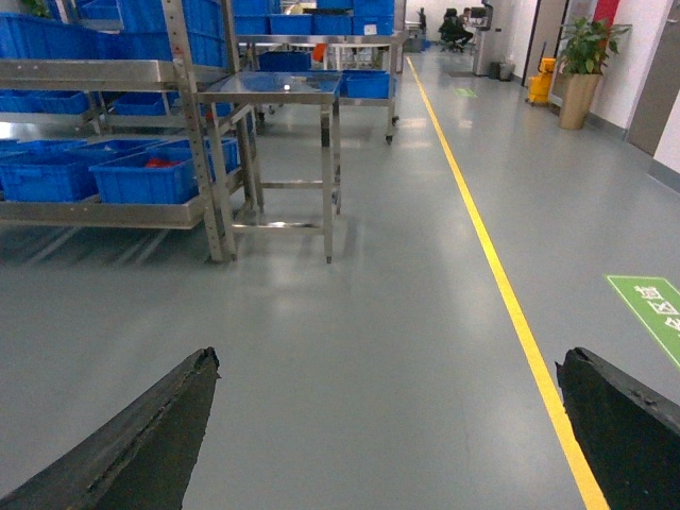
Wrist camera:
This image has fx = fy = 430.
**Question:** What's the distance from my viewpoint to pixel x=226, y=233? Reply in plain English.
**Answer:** From the viewpoint of this photo, pixel x=226, y=233 is 6.6 ft away.

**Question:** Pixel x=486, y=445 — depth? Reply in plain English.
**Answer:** From the lens, pixel x=486, y=445 is about 3.9 ft away.

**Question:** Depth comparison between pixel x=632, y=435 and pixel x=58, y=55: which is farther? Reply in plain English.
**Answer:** Comparing pixel x=58, y=55 and pixel x=632, y=435, the more distant object is pixel x=58, y=55.

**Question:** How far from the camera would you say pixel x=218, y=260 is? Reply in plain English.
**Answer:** The distance between the camera and pixel x=218, y=260 comes out to 6.7 ft.

